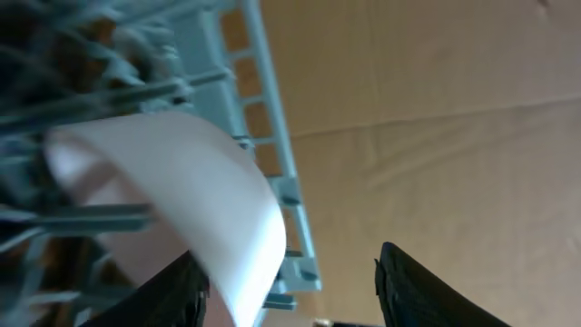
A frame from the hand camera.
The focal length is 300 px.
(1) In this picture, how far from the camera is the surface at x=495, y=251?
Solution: Around 45.3 centimeters.
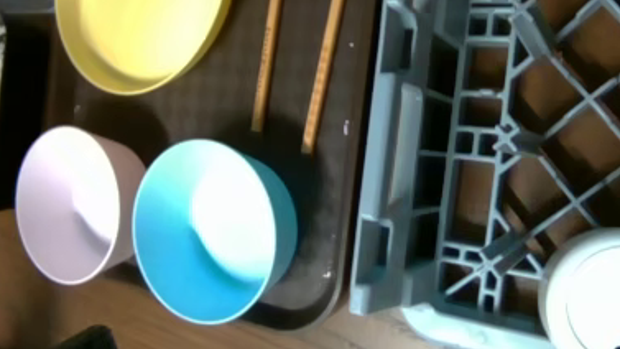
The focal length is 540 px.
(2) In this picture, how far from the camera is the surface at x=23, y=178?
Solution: Around 44.7 centimeters.
